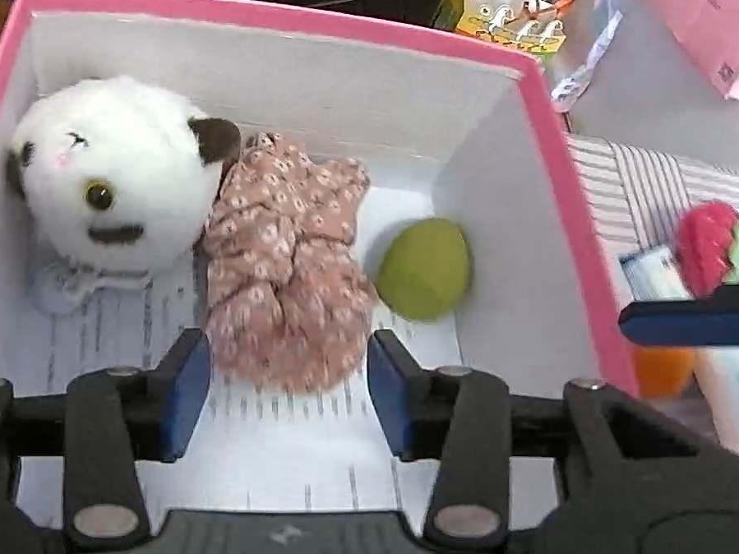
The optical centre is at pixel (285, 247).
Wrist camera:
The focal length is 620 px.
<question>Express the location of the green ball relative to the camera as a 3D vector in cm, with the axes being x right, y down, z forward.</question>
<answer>[6.1, 3.2, 26.4]</answer>
